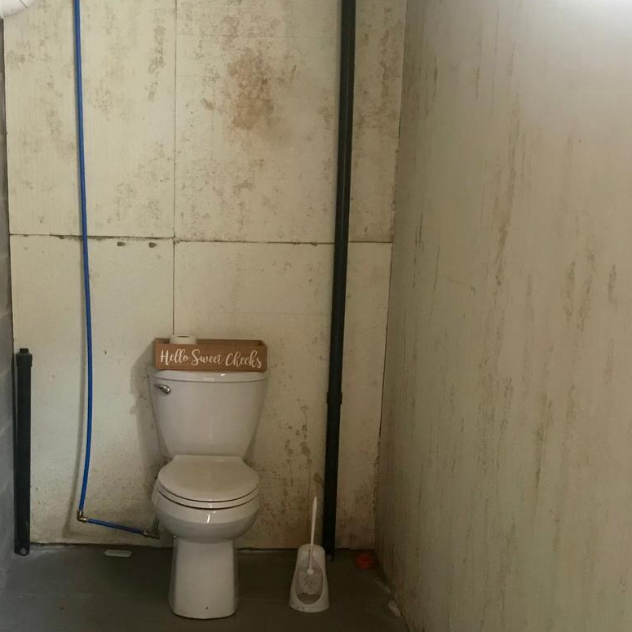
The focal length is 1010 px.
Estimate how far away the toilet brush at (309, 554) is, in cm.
351.2
